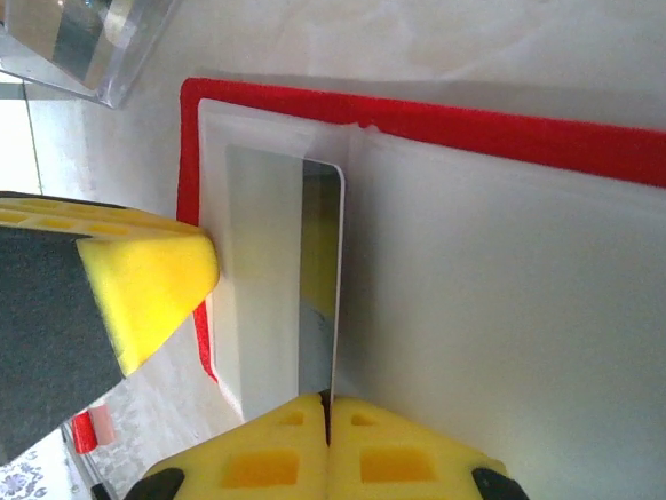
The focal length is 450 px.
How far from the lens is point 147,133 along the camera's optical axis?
0.579ft

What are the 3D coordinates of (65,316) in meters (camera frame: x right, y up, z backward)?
(-0.060, -0.015, -0.099)

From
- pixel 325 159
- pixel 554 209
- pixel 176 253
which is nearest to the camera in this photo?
pixel 554 209

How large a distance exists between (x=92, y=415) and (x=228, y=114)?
39.1 centimetres

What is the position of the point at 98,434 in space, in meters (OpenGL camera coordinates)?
(-0.212, -0.167, -0.400)

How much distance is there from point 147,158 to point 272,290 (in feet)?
0.324

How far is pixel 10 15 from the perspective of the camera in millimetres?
154

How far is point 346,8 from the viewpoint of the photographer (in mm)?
88

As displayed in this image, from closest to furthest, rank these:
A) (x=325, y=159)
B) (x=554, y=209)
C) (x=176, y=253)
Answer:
1. (x=554, y=209)
2. (x=325, y=159)
3. (x=176, y=253)

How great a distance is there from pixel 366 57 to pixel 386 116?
0.53 inches

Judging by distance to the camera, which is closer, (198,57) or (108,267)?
(108,267)

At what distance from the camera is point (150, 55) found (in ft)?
0.525

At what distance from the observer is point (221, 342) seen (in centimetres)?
15.2

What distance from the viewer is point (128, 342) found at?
0.350 feet

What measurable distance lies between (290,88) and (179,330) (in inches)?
5.08

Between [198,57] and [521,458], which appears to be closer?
[521,458]

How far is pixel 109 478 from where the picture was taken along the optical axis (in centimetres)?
40.5

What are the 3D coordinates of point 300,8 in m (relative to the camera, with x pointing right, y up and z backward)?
(-0.007, 0.053, -0.098)

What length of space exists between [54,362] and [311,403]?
0.202ft

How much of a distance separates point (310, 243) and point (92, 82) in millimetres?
138

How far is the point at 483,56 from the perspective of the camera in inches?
2.73

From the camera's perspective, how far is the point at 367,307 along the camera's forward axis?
9.5 centimetres

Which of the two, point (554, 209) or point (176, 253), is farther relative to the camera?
point (176, 253)
